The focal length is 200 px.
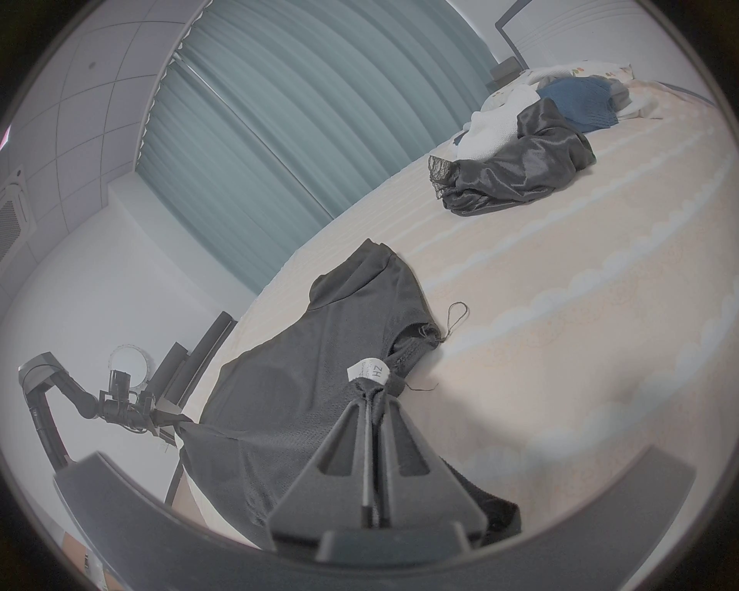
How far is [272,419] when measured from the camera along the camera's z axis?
0.194 meters

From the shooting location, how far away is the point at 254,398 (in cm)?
25.4

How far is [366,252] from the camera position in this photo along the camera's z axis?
1.041ft

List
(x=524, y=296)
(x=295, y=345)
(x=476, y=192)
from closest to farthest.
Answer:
(x=524, y=296) < (x=476, y=192) < (x=295, y=345)

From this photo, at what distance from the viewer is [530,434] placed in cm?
6.5

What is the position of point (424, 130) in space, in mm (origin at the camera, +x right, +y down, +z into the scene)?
(371, -1099, 1066)

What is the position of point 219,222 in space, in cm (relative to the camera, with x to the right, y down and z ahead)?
(-158.3, -77.1, 173.6)

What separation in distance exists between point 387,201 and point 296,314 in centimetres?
46.1

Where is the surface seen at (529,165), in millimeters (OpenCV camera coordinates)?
(167, -135, 148)

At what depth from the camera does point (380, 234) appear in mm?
403

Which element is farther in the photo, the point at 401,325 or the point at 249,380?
the point at 249,380

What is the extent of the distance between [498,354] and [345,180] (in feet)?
5.206

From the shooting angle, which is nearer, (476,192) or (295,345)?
(476,192)

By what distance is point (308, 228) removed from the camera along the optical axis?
1.691 m

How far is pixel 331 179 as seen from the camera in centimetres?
138.8

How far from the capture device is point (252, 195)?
1.523 meters

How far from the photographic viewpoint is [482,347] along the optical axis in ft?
0.374

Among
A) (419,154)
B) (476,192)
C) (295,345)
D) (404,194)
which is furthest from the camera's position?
(419,154)

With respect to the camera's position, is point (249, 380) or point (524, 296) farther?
point (249, 380)

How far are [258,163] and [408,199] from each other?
5.183 ft

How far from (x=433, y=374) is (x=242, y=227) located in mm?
2230

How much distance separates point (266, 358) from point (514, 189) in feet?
1.422

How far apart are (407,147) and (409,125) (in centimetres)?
15.2
